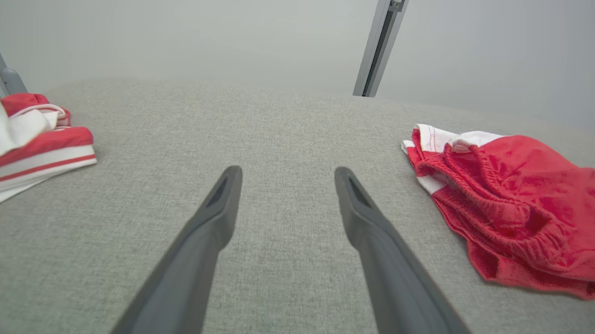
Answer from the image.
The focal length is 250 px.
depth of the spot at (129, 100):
30.2 cm.
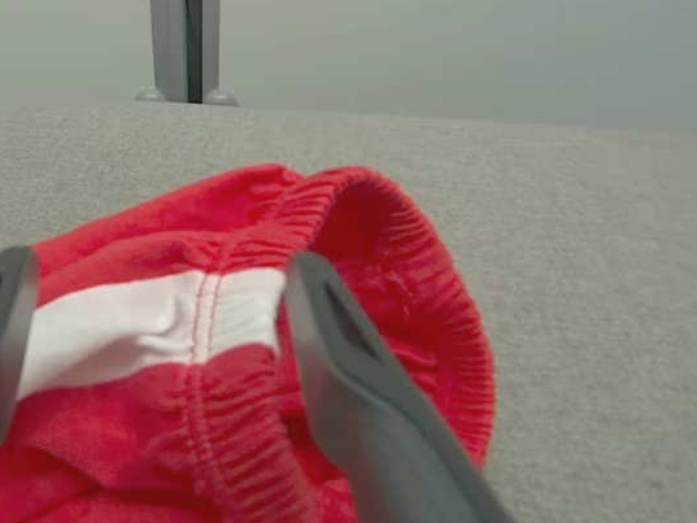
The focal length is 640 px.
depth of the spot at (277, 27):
62.9 cm.
